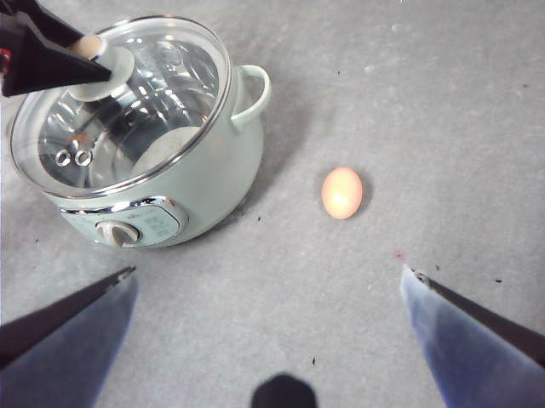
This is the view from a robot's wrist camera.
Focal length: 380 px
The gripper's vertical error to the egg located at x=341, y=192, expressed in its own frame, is 2.4 in down.
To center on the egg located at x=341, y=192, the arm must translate right.
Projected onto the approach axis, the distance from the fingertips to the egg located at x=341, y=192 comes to 10.0 in.
